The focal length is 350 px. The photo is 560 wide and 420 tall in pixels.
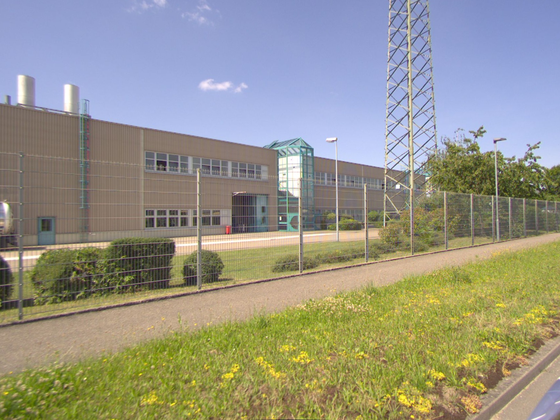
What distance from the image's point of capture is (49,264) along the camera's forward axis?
8.09 metres

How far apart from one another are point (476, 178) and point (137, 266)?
20040 mm

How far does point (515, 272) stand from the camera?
7136mm

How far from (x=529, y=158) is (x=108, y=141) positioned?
109 feet

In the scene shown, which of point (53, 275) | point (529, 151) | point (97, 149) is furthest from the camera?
point (97, 149)

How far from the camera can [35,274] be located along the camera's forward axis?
8103mm

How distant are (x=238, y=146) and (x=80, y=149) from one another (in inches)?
652

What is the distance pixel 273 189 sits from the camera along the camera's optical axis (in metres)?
44.7

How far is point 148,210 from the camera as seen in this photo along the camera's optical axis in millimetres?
38075

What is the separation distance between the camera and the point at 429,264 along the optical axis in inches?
362

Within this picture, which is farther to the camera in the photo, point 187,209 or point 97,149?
point 187,209

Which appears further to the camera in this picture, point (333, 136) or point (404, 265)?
point (333, 136)

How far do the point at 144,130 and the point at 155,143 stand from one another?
5.04 ft

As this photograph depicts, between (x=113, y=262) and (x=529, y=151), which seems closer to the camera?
(x=113, y=262)

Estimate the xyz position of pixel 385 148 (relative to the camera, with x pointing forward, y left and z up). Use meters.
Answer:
(28.40, -8.74, 4.92)

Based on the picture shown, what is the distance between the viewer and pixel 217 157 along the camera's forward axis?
128 feet

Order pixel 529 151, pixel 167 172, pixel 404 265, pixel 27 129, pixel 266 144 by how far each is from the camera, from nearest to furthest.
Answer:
1. pixel 404 265
2. pixel 529 151
3. pixel 27 129
4. pixel 167 172
5. pixel 266 144

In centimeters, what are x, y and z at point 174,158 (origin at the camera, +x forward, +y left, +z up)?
(3555, 1068, 502)

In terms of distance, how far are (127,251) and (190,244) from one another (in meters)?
20.8

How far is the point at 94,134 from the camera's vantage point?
100 ft

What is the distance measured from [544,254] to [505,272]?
4154mm

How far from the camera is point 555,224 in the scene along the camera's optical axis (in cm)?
2326

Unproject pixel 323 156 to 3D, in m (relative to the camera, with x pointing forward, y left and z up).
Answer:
(51.84, -6.50, 7.75)
